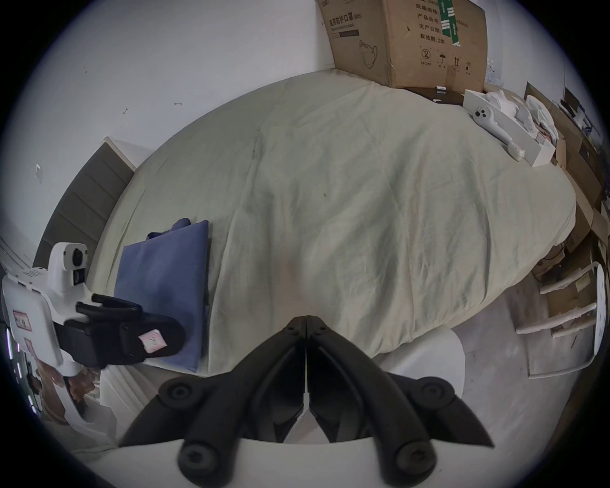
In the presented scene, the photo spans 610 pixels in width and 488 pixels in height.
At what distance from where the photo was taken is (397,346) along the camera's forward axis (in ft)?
0.432

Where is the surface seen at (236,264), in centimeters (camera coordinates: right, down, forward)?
(-8.2, 2.4, 20.7)

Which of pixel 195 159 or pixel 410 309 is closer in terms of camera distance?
pixel 410 309

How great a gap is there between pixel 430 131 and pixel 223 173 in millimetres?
415

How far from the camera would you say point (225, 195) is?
27.9 cm

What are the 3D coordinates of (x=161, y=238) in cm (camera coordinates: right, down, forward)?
(-22.0, -0.9, 22.0)

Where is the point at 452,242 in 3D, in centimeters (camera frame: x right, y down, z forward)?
(15.9, -0.2, 15.2)

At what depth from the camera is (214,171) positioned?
33.3 centimetres

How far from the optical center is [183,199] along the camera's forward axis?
0.321m

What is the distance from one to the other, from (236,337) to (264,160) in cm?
26.8

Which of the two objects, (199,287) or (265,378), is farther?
(199,287)

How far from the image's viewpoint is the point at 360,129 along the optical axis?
0.284m

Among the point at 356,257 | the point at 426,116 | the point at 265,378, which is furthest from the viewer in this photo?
the point at 426,116

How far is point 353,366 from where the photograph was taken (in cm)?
5.8

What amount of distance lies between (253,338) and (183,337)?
72 mm

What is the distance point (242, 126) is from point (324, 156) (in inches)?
12.97

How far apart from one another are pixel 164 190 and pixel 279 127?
0.352 metres

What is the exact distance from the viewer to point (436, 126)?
0.251m

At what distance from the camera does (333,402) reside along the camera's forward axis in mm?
62

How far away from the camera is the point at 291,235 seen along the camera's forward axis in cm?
20.6

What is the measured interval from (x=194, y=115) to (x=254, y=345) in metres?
1.234

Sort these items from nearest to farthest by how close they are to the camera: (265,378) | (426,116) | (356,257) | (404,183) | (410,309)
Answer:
1. (265,378)
2. (410,309)
3. (356,257)
4. (404,183)
5. (426,116)

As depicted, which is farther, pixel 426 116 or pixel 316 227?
pixel 426 116
